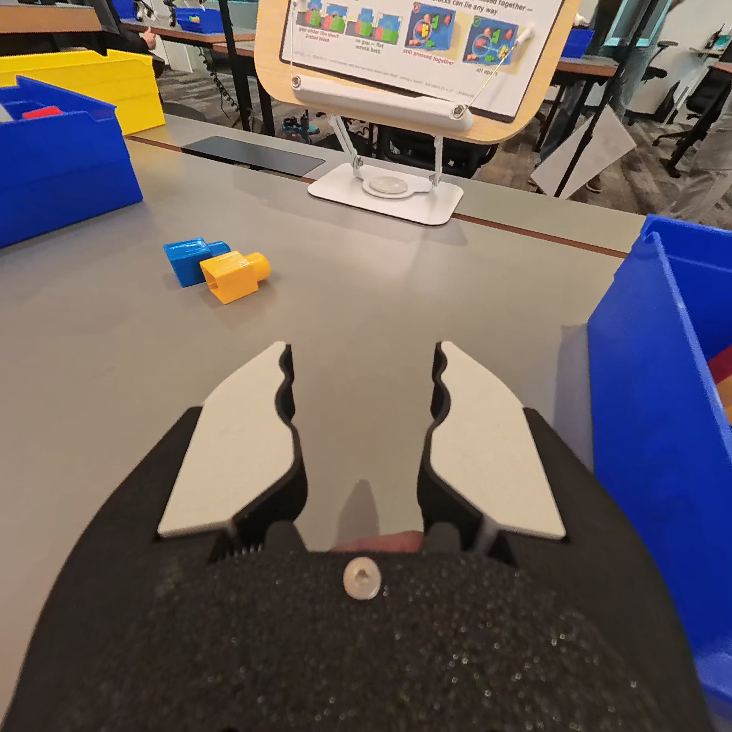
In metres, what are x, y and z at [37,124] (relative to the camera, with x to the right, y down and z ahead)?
(-0.327, -0.240, 0.306)

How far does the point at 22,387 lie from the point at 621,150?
99.70 inches

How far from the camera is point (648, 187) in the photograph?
274.4 cm

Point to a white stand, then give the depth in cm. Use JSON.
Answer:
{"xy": [386, 190], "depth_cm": 47.9}

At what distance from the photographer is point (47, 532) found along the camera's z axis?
0.169 meters

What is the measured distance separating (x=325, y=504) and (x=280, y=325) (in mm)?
167

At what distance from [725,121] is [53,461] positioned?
9.018ft

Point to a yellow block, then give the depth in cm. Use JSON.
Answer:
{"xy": [233, 275], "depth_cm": 28.7}

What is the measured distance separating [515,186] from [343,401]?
10.041 feet

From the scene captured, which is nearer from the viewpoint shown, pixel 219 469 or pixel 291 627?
pixel 291 627

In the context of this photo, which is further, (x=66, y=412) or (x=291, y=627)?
(x=66, y=412)

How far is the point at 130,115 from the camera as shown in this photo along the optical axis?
587 mm

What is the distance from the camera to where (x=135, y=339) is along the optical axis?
0.264 meters

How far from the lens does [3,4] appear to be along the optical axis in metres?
0.513

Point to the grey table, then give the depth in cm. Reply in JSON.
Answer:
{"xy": [396, 301], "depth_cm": 32.2}

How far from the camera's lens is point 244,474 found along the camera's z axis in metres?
0.070

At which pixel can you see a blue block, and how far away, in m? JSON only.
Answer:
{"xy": [186, 255], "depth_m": 0.295}

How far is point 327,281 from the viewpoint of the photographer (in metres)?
0.336

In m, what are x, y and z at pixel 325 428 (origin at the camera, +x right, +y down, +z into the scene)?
(-0.029, 0.045, 0.221)

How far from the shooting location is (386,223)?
1.424ft

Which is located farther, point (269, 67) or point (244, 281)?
point (269, 67)
